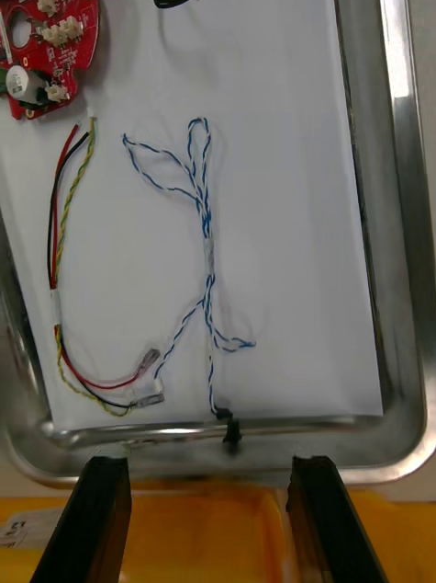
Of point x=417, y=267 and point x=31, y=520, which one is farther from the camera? point x=31, y=520
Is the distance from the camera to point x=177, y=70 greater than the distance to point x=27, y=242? no
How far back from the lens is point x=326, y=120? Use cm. 17.9 cm
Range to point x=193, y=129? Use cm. 19.2 cm
